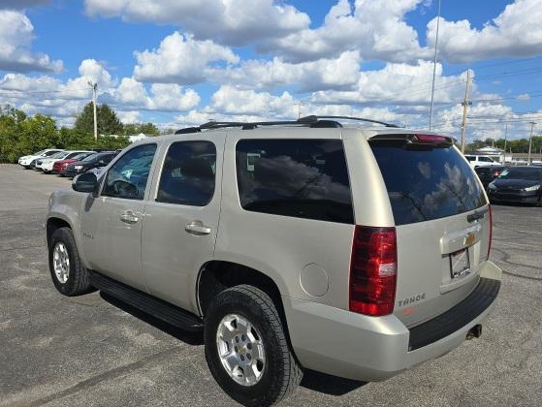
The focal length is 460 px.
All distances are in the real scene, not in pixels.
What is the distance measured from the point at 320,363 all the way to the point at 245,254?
814mm

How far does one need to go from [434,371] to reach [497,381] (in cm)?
44

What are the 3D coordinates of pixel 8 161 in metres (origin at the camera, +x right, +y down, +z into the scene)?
(-26.76, -4.30, 46.61)

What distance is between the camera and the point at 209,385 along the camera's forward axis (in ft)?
11.0

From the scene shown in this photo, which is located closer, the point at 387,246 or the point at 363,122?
the point at 387,246

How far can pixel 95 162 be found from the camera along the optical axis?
2610 centimetres

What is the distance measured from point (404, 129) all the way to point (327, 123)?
62cm

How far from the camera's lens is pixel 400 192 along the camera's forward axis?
2.75m

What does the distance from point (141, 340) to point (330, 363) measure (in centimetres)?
206

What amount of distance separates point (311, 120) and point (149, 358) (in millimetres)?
2298

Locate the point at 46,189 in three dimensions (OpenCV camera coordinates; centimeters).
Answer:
(-999, -63, 2037)

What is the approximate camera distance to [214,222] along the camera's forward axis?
327 centimetres

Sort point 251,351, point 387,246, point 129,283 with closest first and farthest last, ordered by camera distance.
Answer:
point 387,246, point 251,351, point 129,283

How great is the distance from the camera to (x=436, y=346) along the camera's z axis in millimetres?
2762

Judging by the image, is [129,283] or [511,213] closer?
[129,283]

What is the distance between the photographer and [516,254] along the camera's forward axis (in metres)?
7.89

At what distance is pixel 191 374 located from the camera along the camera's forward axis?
350 cm

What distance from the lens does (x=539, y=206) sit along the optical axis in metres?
16.3

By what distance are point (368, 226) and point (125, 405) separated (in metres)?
2.01

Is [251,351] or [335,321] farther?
[251,351]

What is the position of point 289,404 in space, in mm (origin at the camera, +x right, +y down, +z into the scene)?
(123, 1352, 3129)

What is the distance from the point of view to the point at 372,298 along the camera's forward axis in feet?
8.35

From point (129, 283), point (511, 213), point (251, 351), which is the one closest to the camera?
point (251, 351)
